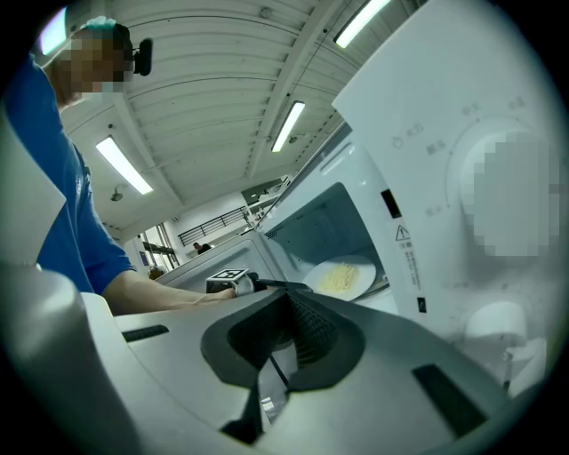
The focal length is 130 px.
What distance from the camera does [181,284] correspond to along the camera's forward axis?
0.868 feet

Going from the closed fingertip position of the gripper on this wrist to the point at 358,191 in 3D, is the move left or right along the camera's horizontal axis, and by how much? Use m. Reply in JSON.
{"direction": "right", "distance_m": 0.063}

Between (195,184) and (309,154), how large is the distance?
10.679 feet

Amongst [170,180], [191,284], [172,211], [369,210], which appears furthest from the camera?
[172,211]

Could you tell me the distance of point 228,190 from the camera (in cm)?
328.4

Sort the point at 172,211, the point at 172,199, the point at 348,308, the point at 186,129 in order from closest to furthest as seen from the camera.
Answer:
the point at 348,308
the point at 186,129
the point at 172,199
the point at 172,211

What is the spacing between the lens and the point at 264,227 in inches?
12.77

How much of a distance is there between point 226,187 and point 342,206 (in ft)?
11.391

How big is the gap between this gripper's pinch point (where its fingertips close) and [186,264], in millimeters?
294

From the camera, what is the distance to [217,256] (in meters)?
0.304

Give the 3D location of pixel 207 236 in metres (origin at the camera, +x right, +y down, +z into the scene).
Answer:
(-2.683, 0.431, 4.211)

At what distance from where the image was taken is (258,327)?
7.0cm

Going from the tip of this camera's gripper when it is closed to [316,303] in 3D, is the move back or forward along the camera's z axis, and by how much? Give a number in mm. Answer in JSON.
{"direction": "back", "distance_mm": 27}

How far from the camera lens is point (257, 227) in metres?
0.347

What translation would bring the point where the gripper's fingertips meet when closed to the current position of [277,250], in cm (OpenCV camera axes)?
(-1.4, 1.6, 24.6)

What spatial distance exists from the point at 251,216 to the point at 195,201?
1515mm

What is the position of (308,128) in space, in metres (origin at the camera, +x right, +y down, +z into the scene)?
(0.557, -2.301, 2.783)

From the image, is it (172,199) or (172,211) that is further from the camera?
(172,211)

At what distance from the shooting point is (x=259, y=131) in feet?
7.214

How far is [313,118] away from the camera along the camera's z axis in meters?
2.492

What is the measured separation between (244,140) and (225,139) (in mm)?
399

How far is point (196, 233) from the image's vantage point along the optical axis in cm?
411.6

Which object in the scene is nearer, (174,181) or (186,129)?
(186,129)

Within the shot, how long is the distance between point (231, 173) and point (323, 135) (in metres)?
2.642

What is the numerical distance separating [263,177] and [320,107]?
220.9 centimetres

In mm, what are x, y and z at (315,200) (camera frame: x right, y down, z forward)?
(34, -27, 149)
